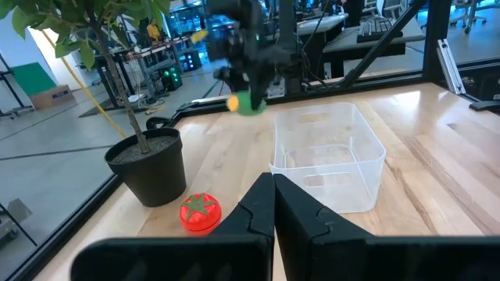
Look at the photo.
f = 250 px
To grasp the potted plant at pixel <143, 158>, the jaws have to slide left.
The end effector points straight at the tomato at pixel <200, 214> after shifting 8 cm to the left and 14 cm down.
Depth-wise, along the approach, the dark pot at pixel <153, 176> lies in front of the fingers by 24 cm.
